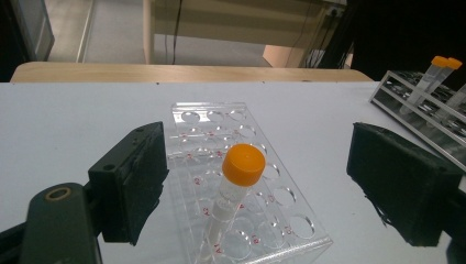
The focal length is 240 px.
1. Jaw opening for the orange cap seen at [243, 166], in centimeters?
1.9 cm.
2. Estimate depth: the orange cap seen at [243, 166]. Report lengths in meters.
0.118 m.
